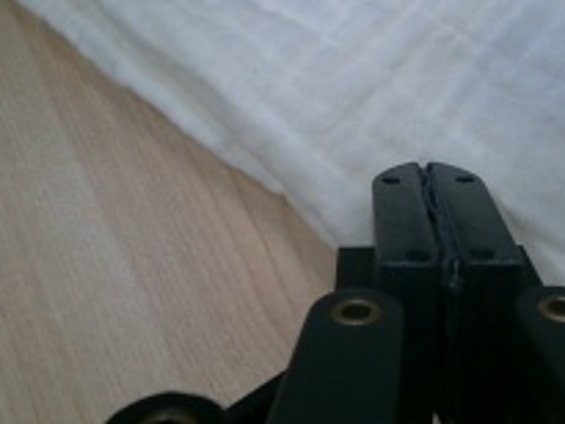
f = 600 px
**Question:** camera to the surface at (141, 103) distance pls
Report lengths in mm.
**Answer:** Depth: 148 millimetres.

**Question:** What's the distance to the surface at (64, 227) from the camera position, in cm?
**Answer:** I'd estimate 14.0 centimetres.

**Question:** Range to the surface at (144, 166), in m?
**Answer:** Depth: 0.141 metres.

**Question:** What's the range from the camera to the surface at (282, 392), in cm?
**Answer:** It's 5.9 centimetres away.

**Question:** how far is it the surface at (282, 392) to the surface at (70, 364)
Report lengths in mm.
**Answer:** ~82 millimetres

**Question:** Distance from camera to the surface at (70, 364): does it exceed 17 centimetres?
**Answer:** no

